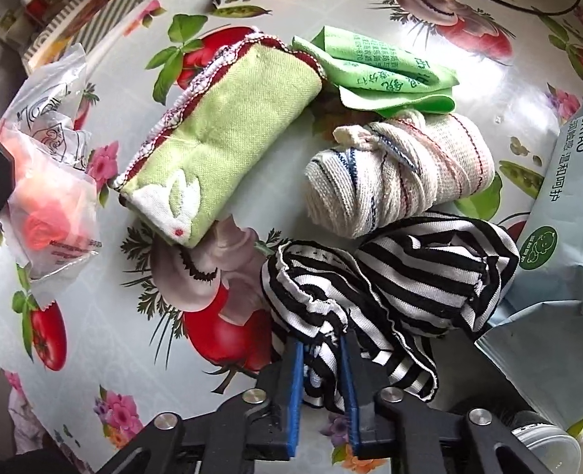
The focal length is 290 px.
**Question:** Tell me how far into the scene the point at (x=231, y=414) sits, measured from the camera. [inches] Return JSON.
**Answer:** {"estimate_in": 2.6}

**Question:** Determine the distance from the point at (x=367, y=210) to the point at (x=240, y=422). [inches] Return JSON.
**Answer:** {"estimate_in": 3.2}

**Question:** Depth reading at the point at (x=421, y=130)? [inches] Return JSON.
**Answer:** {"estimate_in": 3.9}

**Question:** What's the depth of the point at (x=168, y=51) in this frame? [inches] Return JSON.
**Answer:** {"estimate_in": 7.3}

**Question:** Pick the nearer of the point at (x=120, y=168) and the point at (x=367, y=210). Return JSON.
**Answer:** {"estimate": "point at (x=367, y=210)"}

